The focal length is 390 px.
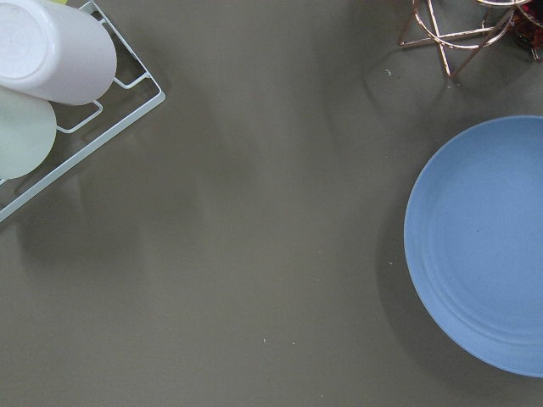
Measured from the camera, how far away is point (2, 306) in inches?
14.92

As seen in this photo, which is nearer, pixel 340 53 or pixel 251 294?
pixel 251 294

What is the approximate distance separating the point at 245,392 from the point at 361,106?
292 mm

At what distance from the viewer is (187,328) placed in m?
0.368

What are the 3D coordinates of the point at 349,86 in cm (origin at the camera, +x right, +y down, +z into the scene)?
(7.8, -12.0, 39.5)

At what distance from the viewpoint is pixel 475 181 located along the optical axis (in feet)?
1.222

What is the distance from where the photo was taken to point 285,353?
361 mm

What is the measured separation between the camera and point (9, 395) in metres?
0.367

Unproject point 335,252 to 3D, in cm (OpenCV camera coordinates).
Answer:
(6.0, 4.4, 37.2)

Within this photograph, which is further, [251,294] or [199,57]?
[199,57]

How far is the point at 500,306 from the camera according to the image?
354mm

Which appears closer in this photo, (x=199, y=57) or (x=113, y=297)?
(x=113, y=297)

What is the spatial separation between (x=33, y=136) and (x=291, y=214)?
0.731ft

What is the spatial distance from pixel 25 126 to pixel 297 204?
9.13 inches

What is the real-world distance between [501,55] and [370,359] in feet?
1.063

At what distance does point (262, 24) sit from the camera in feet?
1.338

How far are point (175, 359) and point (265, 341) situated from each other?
0.086 meters

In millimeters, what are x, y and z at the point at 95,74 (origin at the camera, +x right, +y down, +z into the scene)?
(-133, -99, 296)

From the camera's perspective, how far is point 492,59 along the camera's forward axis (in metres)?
0.393

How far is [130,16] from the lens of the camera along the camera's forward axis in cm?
41.6

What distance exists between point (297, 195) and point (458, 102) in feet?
0.604
